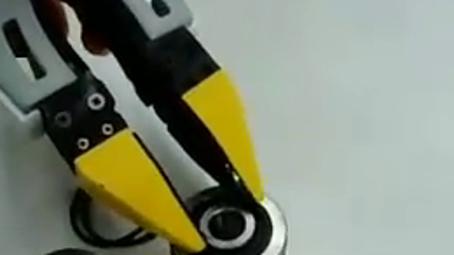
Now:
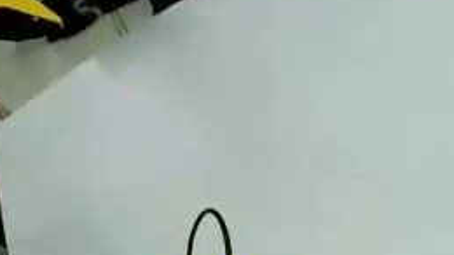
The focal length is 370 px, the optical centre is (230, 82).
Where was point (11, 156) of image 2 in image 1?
hidden
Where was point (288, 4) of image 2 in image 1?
out of view
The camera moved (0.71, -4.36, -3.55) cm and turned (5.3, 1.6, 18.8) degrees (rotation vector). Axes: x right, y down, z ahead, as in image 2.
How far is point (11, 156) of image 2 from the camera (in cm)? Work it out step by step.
Same point in image 1: hidden, so can't triangulate
Depth ≈ 38.5 cm
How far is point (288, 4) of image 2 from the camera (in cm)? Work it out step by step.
Same point in image 1: out of view, so can't triangulate
Depth ≈ 47.1 cm
